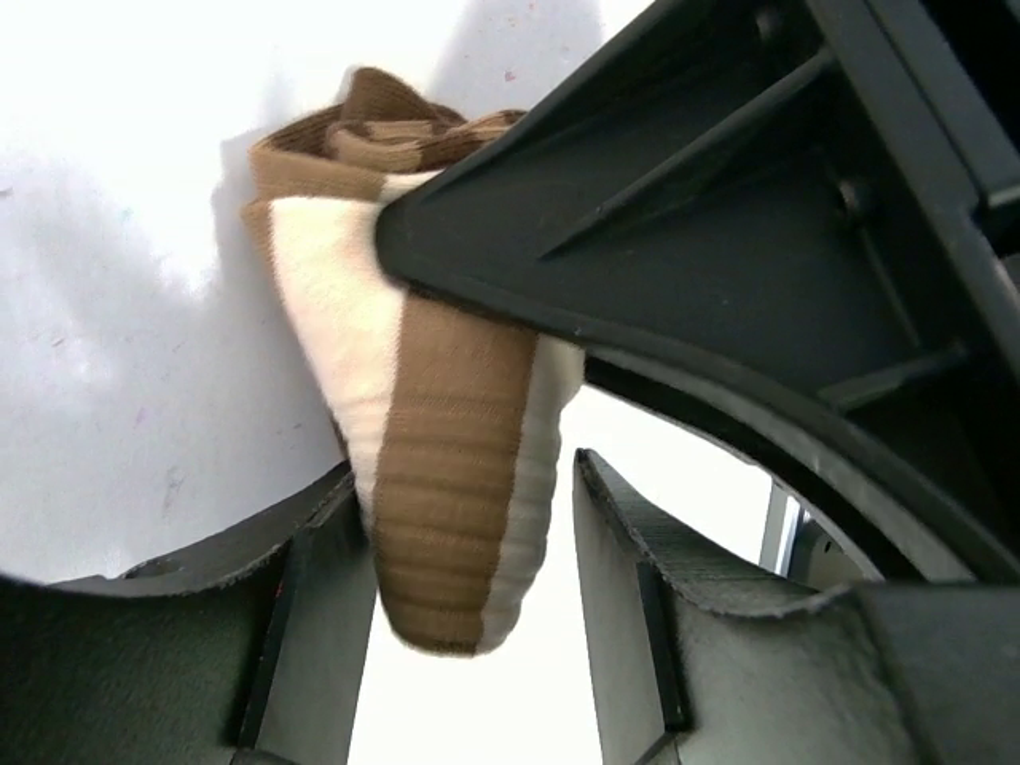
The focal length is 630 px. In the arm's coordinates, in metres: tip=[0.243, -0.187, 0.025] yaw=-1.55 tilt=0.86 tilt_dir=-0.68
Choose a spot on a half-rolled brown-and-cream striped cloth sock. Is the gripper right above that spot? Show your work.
Half-rolled brown-and-cream striped cloth sock: at (448, 397)
Going straight down, the gripper lands at: (438, 436)
Error right in the image ≈ -0.026 m
Error up in the image ≈ 0.027 m
Image right, in the arm's axes = (cos(yaw), sin(yaw)) = (cos(-1.55), sin(-1.55)) = (0.021, -1.000)
Image up, in the arm's axes = (-sin(yaw), cos(yaw)) = (1.000, 0.021)
Move = error right × image right + error up × image up = -0.026 × (0.021, -1.000) + 0.027 × (1.000, 0.021) = (0.026, 0.027) m
Target = tip + move = (0.243, -0.187) + (0.026, 0.027) = (0.269, -0.160) m
Distance to move = √(0.026² + 0.027²) = 0.037 m
Lined up (within 0.02 m)? 0.037 ≥ 0.02, so no
